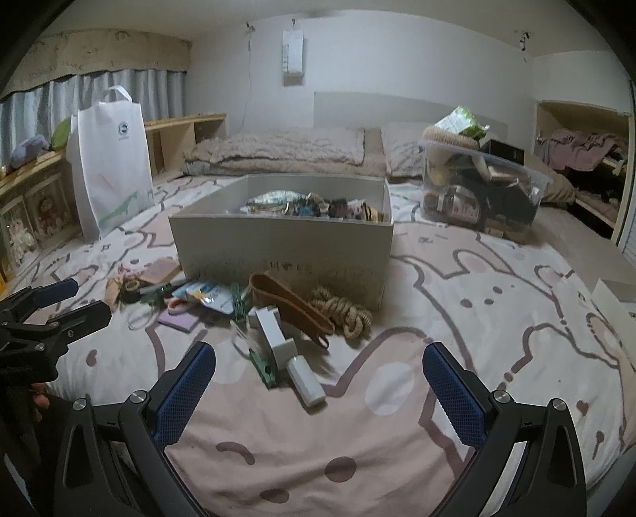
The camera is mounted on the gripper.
Looking at this photo, is the blue-and-white packet at (207, 296) or the brown leather strap at (290, 306) farther from where the picture was taken?
1) the blue-and-white packet 2) the brown leather strap

1

Depth estimate for the green clip at (262, 368), please.
1) 14 cm 2) 8 cm 3) 22 cm

3

camera to point (252, 465) distance pls
1) 28 cm 2) 14 cm 3) 108 cm 4) 55 cm

2

At what distance from the camera does point (268, 142) appear?
1) 94 cm 2) 52 cm 3) 16 cm 4) 29 cm

1

Which is the more distant of the grey cardboard box at (278, 251) and the white cylindrical tube at (306, 382)?
1) the white cylindrical tube 2) the grey cardboard box

2

Identify the one closer to the camera: point (485, 225) or point (224, 346).
1) point (224, 346) 2) point (485, 225)

1

Point (505, 419) vs point (187, 406): is the first one nearer the camera?
1) Yes 2) No

1

Where along the depth axis is point (196, 252), counting from the camera?
1) 32 cm 2) 21 cm 3) 49 cm

1

